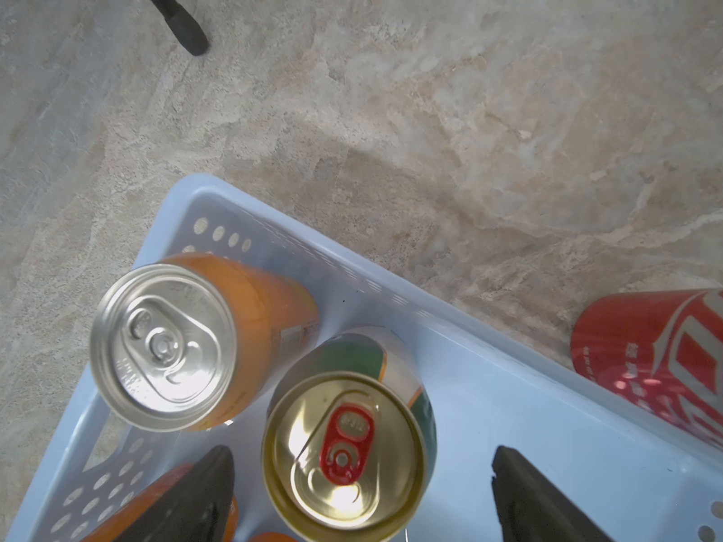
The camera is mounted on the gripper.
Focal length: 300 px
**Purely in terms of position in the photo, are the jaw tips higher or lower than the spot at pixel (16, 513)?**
In the photo, the jaw tips appear higher than the spot at pixel (16, 513).

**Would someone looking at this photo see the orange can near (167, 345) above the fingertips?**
Yep.

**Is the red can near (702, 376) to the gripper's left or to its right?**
Easy: right.

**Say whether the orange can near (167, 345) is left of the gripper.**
Yep

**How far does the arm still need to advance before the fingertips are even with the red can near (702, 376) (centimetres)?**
Around 2.7 centimetres forward.

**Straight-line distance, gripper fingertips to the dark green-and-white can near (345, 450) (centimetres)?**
Roughly 0.8 centimetres.

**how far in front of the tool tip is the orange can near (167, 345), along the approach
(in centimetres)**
Roughly 2.4 centimetres ahead of the tips.

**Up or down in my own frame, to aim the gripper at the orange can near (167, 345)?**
The gripper should go up.

